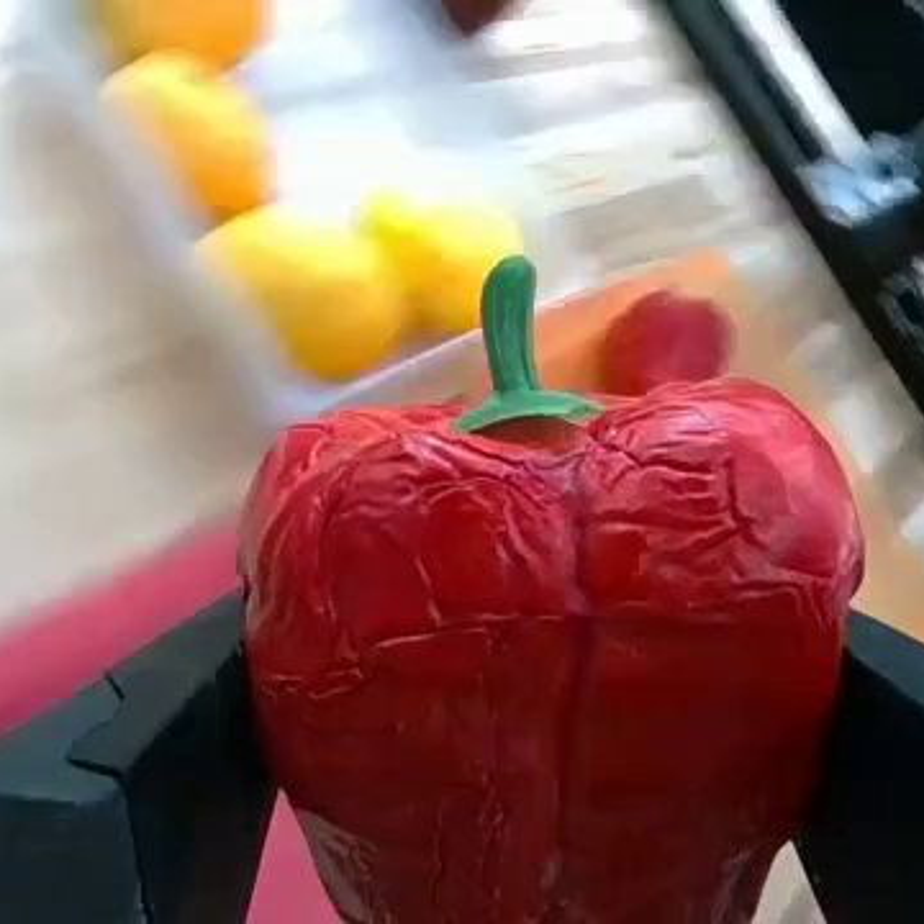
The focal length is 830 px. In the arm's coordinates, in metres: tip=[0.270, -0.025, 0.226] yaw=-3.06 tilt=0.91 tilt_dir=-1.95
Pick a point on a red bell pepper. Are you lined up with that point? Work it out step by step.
Red bell pepper: at (545, 653)
Going straight down, the gripper lands at: (523, 613)
Offset right in the image ≈ -0.018 m (as if seen from straight overhead; perspective puts the point's pixel right of the landing spot)
Offset up in the image ≈ -0.013 m
Image right, in the arm's axes = (cos(yaw), sin(yaw)) = (cos(-3.06), sin(-3.06)) = (-0.997, -0.082)
Image up, in the arm's axes = (-sin(yaw), cos(yaw)) = (0.082, -0.997)
Move = offset right × image right + offset up × image up = -0.018 × (-0.997, -0.082) + (-0.013) × (0.082, -0.997) = (0.017, 0.014) m
New position = tip + move = (0.270, -0.025) + (0.017, 0.014) = (0.287, -0.011) m
Length of the move = √(0.017² + 0.014²) = 0.022 m
Lined up (within 0.02 m)? 0.022 ≥ 0.02, so no
